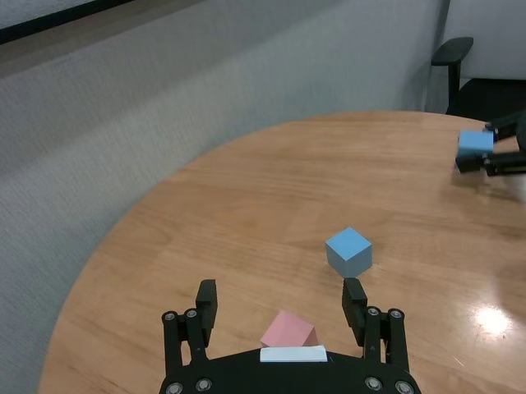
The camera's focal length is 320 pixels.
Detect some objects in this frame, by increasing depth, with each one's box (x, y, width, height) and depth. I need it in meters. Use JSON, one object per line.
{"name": "pink block", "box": [261, 310, 57, 37], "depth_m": 0.242}
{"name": "black office chair", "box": [431, 37, 95, 84], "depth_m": 1.078}

